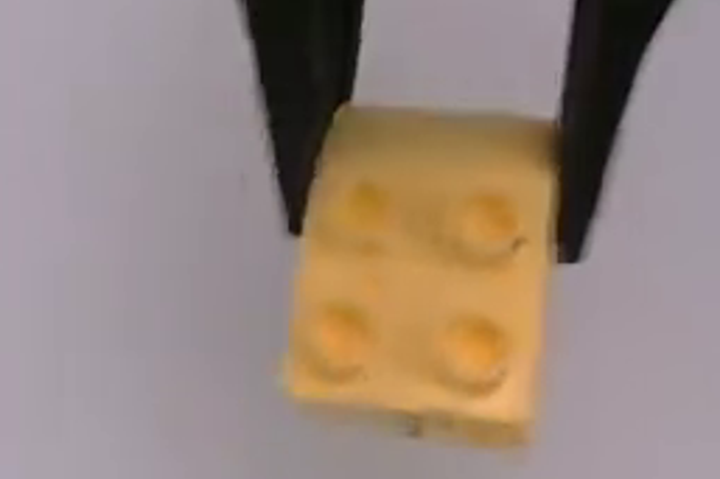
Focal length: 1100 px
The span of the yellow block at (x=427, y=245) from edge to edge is three centimetres.
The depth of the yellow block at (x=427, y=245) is fourteen centimetres.
